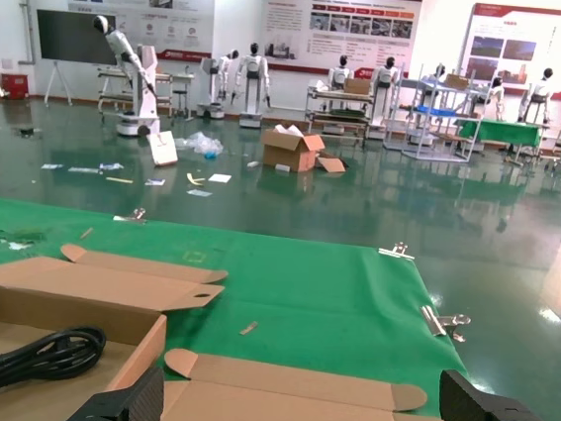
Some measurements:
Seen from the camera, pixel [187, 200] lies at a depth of 3.4 meters.
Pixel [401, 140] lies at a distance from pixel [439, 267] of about 4.4 meters.
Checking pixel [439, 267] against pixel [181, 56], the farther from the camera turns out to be pixel [181, 56].
